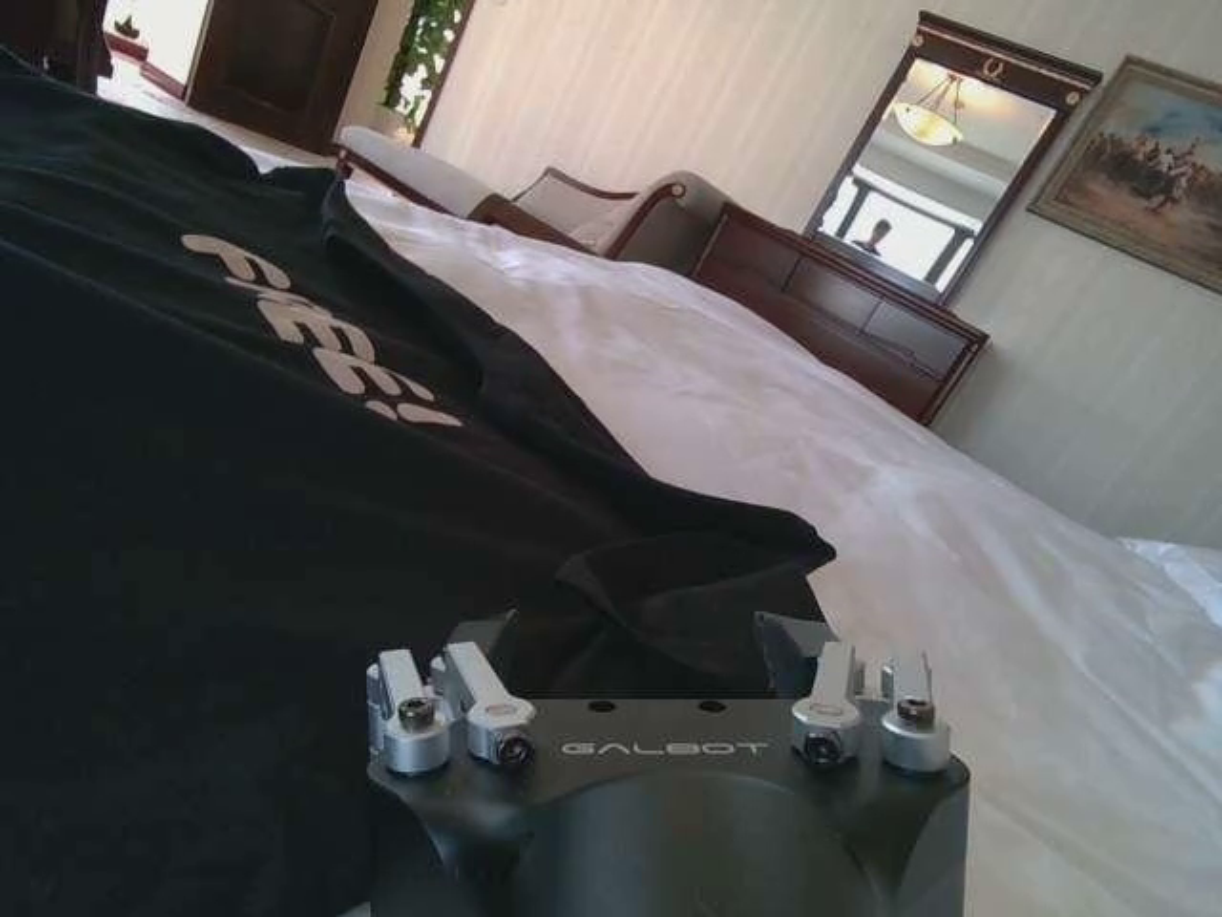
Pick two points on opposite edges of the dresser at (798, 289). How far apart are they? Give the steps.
Physical span ≈ 113.5 cm
Edges: (710, 239), (959, 381)
Apparent span = √((959 − 710)² + (381 − 239)²) = 287 px
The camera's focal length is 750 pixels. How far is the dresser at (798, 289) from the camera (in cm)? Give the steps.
Distance from the camera = focal length × physical span ÷ apparent span = 750 × 113.5 ÷ 287 = 296.6 cm
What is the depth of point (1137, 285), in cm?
285.3
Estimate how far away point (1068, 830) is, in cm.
32.5
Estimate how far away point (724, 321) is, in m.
1.211
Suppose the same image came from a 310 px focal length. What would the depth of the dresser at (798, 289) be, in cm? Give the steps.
Distance from the camera = focal length × physical span ÷ apparent span = 310 × 113.5 ÷ 287 = 122.6 cm
